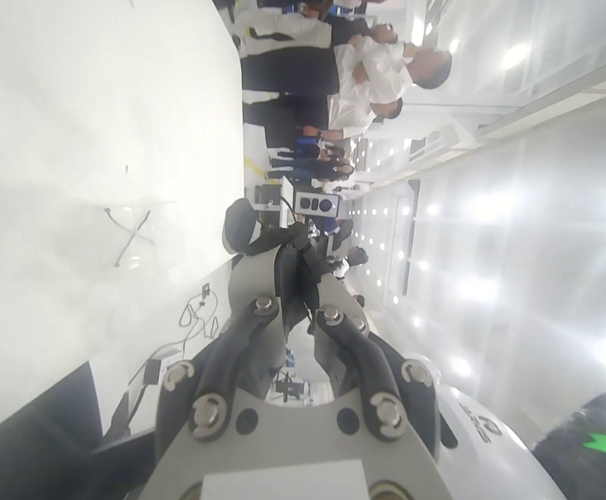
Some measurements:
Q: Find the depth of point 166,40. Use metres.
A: 0.377
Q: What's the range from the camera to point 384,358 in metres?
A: 0.074
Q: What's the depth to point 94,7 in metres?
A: 0.257
